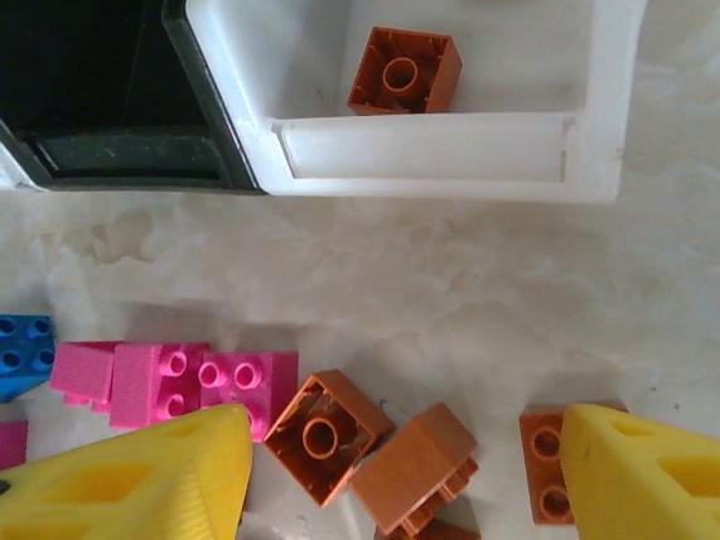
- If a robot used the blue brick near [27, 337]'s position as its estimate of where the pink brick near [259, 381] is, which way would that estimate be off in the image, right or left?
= left
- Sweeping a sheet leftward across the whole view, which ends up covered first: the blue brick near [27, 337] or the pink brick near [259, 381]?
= the pink brick
